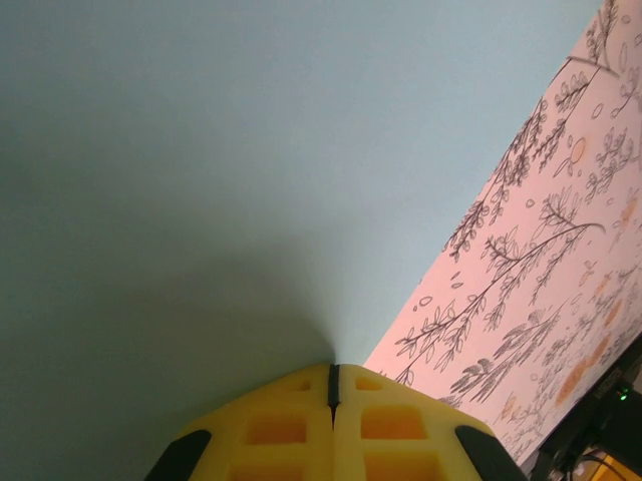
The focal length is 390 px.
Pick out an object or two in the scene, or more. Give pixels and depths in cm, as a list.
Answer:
- teal sheet [201,180]: 5.7 cm

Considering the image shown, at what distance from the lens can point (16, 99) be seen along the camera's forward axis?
0.041 metres

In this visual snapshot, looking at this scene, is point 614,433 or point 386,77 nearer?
point 386,77

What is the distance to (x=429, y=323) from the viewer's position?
115 mm

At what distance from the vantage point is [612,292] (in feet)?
0.792

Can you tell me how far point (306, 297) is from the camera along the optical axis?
78 millimetres

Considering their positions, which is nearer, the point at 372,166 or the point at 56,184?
the point at 56,184

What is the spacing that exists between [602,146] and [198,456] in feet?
0.535

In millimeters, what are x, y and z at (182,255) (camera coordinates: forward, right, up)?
(59, -22, -2)

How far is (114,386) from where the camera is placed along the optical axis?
0.199 ft

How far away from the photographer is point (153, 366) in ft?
0.208

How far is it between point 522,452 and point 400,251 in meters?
0.250

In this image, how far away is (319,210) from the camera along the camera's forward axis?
7.2 centimetres

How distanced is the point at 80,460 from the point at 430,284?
0.085 metres

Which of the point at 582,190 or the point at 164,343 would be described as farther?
the point at 582,190

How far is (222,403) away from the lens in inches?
2.99

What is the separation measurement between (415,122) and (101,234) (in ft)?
0.196

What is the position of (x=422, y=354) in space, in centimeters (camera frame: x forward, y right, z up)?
(12.0, 3.0, -3.5)
